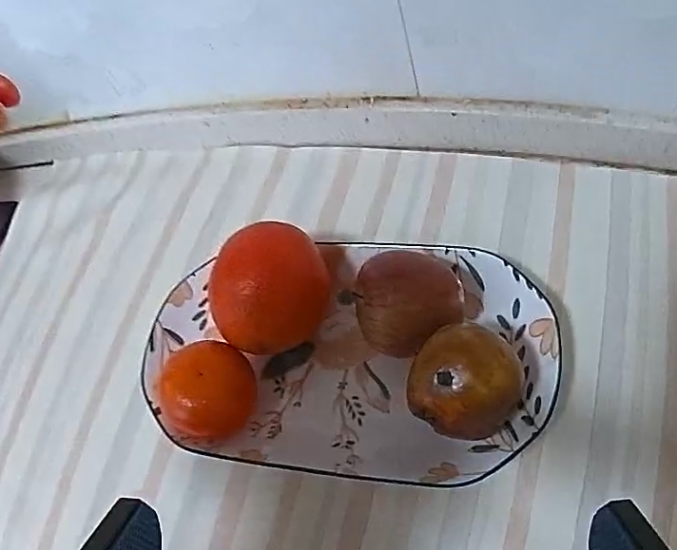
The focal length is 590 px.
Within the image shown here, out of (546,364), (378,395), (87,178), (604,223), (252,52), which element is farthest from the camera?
(87,178)

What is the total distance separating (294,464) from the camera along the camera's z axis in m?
0.331

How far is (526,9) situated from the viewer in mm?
346

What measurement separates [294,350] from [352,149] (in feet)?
0.624

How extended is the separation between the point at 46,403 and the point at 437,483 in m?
0.326

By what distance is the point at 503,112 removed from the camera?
420mm

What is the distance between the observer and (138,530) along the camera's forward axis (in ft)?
0.329

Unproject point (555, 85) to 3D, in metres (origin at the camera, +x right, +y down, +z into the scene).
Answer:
(0.155, -0.142, 0.394)

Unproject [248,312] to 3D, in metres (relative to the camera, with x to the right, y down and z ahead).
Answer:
(-0.053, 0.022, 0.345)

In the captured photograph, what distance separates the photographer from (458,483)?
29.8cm

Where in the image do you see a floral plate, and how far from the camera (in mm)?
(338, 449), 340 mm

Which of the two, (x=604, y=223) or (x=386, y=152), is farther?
(x=386, y=152)

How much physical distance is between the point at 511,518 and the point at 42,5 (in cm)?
53.7

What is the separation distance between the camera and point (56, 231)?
0.546 m

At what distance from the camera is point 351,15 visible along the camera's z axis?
0.394m

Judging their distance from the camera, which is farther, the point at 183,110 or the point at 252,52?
the point at 183,110

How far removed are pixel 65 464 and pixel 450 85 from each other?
0.411 meters

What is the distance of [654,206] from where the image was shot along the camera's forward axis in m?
0.391
